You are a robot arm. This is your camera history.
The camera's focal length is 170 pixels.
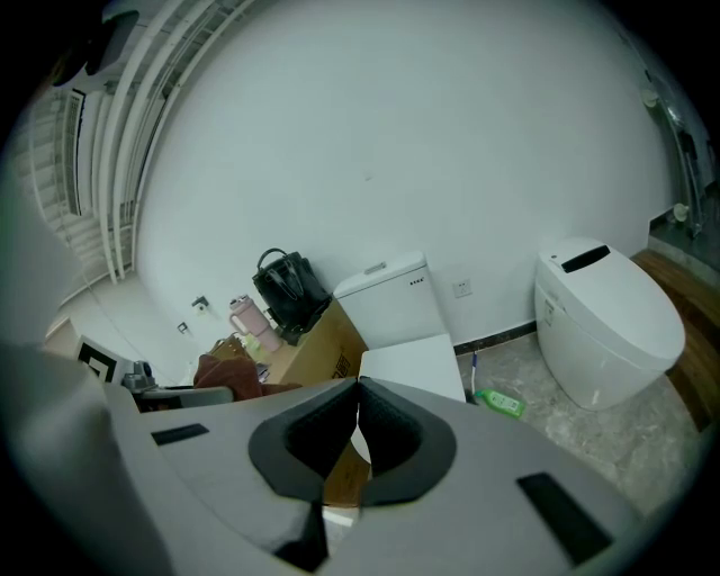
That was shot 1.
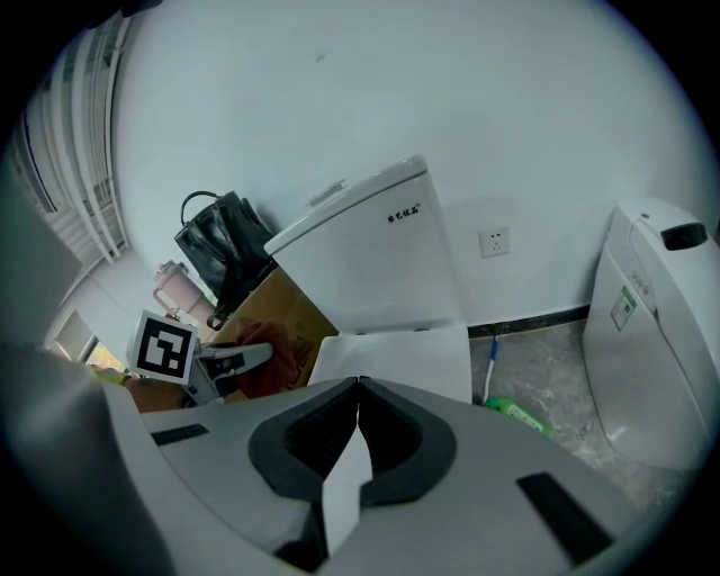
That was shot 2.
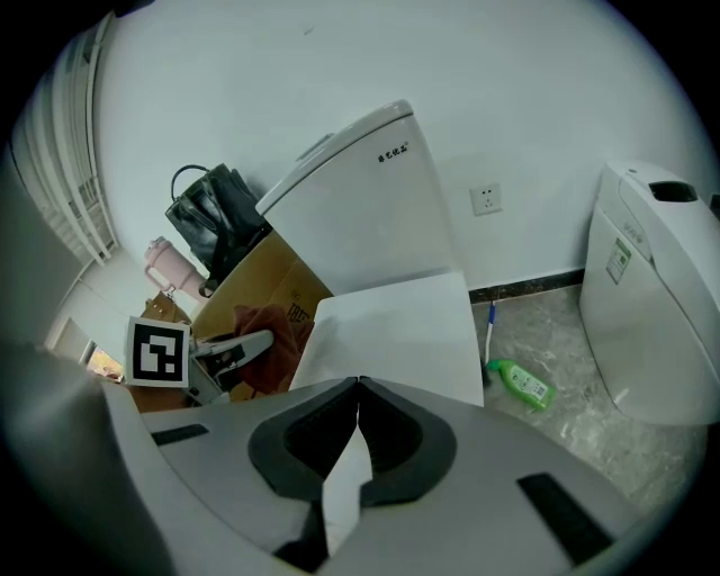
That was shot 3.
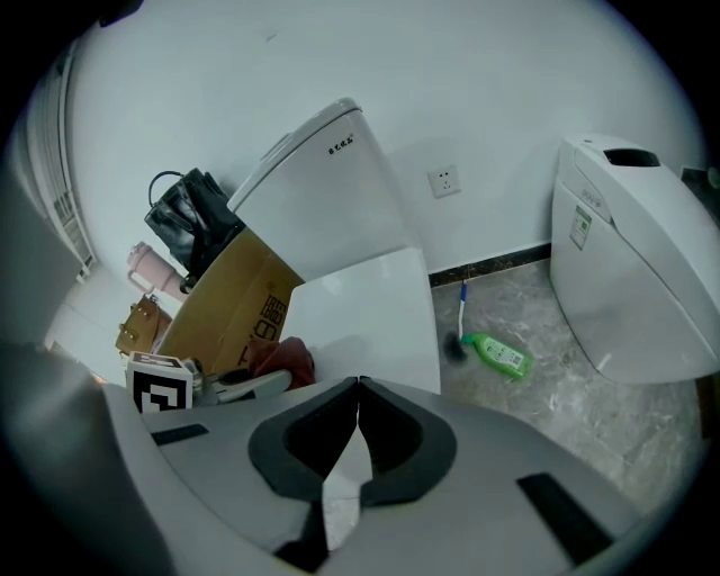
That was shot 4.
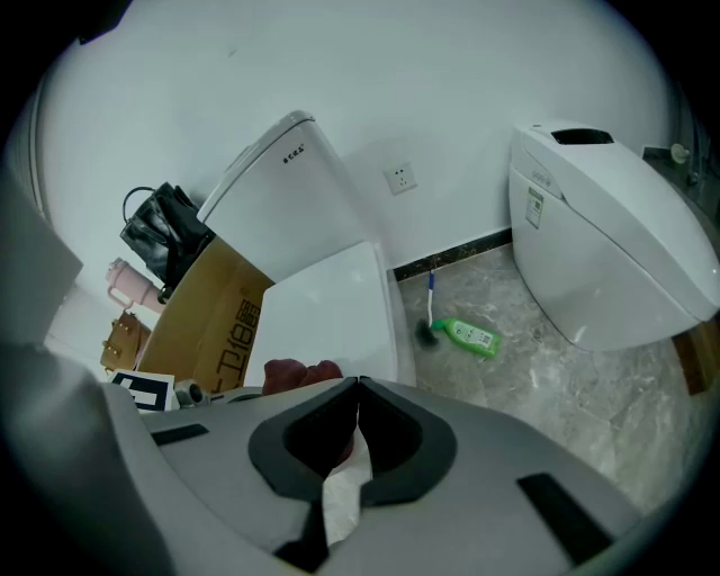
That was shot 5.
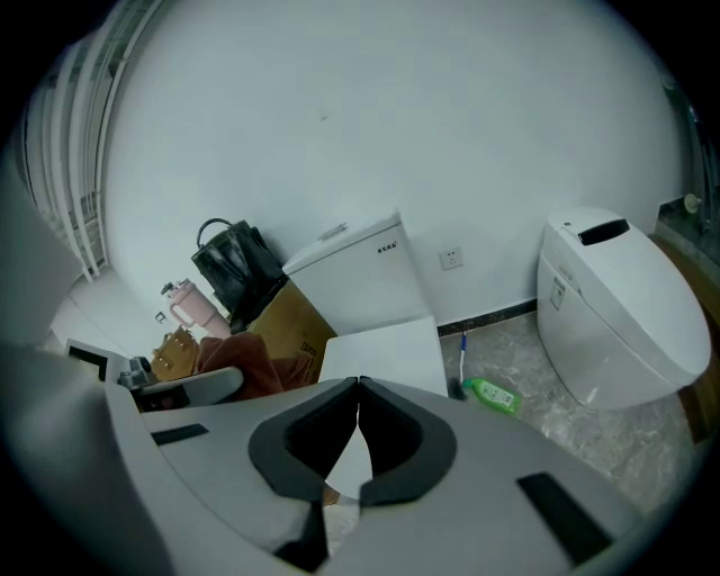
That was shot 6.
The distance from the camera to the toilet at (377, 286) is 17.8 inches.
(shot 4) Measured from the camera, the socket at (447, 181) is 16.3 inches away.
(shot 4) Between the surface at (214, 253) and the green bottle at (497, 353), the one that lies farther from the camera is the green bottle at (497, 353).
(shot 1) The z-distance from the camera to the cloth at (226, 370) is 6.4 inches.
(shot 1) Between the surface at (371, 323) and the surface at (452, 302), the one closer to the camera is the surface at (371, 323).
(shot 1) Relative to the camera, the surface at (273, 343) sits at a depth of 25.1 inches.
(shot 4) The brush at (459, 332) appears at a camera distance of 22.3 inches.
